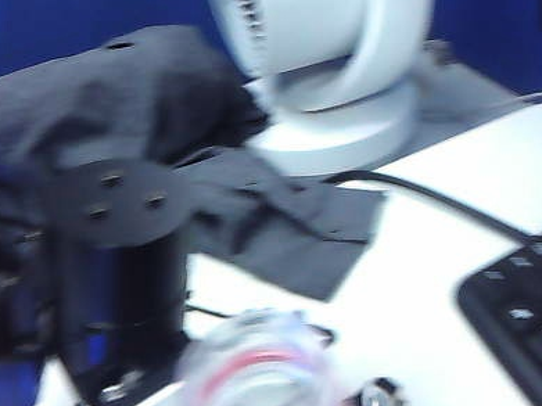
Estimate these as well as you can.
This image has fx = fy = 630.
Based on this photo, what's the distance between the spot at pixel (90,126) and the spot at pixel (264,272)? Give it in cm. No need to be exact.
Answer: Around 17 centimeters.
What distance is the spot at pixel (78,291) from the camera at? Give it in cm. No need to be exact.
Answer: Around 26 centimeters.
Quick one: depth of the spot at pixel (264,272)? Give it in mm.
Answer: Around 457 millimeters.
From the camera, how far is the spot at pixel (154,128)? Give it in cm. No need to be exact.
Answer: Around 51 centimeters.
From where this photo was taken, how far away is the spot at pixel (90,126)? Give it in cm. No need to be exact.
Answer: Around 48 centimeters.
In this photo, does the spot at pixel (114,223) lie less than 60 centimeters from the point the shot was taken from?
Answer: Yes.
